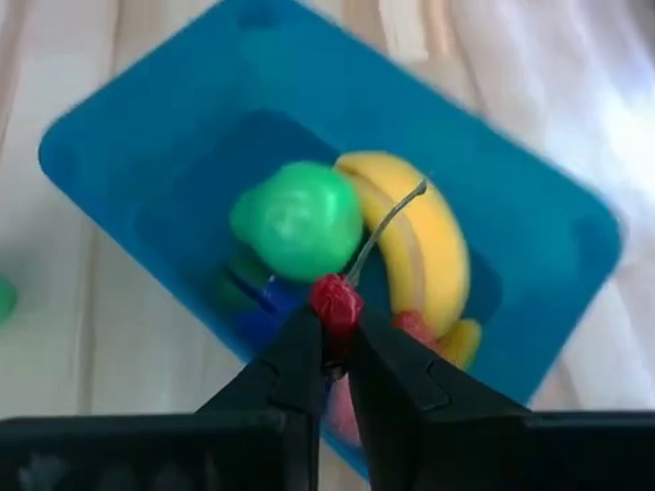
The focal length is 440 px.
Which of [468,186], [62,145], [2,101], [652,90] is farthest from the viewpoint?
[652,90]

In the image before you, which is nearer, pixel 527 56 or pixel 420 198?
pixel 420 198

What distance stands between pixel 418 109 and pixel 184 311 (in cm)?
13.6

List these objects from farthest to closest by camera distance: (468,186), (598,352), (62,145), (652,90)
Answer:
(652,90) → (598,352) → (468,186) → (62,145)

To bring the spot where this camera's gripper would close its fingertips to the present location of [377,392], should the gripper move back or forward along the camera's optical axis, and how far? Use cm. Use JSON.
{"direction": "back", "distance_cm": 2.7}

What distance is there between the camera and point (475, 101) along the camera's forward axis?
0.264 m

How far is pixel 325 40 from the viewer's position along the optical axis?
0.192m

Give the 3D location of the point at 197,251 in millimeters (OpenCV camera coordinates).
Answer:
(-63, 3, 212)

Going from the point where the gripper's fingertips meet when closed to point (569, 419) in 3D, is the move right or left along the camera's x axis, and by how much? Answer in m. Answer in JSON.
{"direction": "right", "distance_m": 0.017}

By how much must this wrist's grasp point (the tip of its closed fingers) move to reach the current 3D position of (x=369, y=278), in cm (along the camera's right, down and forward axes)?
(1.5, -0.3, 10.2)

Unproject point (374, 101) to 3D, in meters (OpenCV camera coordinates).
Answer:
(0.021, -0.064, 0.198)

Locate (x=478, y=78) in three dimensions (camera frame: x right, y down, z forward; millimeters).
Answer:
(90, -100, 271)

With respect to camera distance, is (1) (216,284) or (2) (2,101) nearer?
(1) (216,284)

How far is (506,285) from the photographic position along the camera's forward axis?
8.36 inches

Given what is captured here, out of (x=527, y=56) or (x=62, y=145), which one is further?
(x=527, y=56)

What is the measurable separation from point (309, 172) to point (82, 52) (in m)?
0.183

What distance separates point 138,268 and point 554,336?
179mm

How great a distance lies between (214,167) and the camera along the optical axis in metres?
0.230

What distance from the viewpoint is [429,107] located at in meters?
0.180

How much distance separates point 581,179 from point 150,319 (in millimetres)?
235

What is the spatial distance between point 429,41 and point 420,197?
139 millimetres

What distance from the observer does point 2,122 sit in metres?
0.235

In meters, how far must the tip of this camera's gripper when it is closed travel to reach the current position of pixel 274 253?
0.071

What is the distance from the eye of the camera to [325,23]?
0.187 meters

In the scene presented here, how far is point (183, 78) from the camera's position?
0.192 metres

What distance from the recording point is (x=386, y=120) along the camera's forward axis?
20.0cm

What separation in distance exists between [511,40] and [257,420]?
312 millimetres
